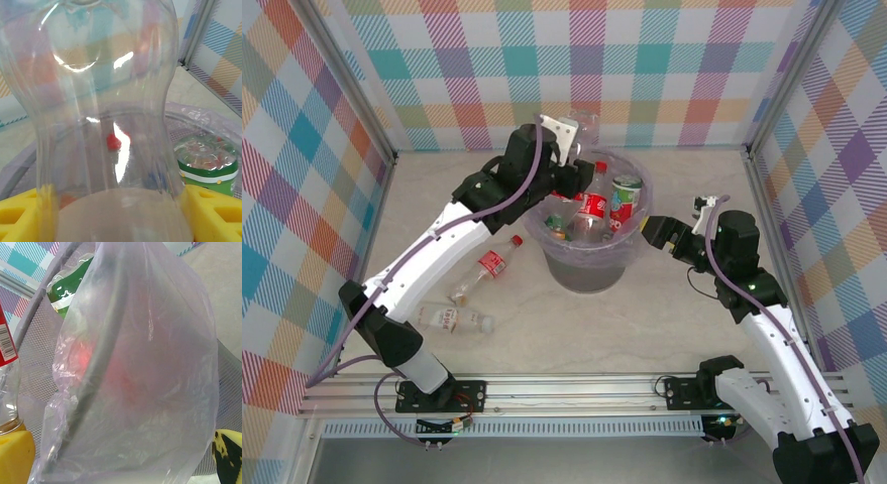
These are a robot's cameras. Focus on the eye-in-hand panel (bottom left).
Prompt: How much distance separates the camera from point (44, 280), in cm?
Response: Somewhere near 28.8 centimeters.

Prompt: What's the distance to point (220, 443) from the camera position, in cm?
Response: Roughly 8.6 centimeters.

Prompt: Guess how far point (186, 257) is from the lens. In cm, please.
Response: 52.9 centimeters from the camera.

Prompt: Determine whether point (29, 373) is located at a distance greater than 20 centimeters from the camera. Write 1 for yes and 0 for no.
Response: 1

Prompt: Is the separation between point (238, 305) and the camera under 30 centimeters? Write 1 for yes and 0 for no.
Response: 0

